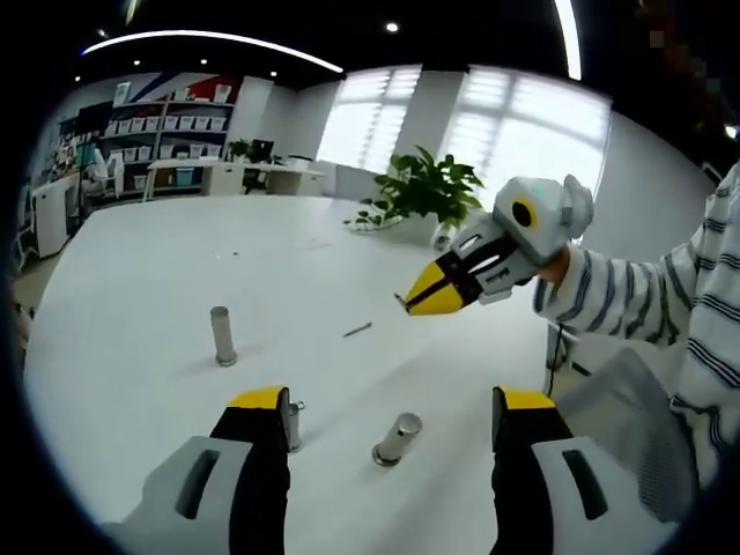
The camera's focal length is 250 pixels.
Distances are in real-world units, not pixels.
Q: distance between point (500, 150) and point (220, 325)? Answer: Best guess: 2725 millimetres.
Where along the depth axis is point (586, 322), counting from the camera? Answer: About 226 millimetres from the camera.
I need to know: is point (323, 372) nearer the camera than point (575, 165) is? (yes/no) Answer: Yes.
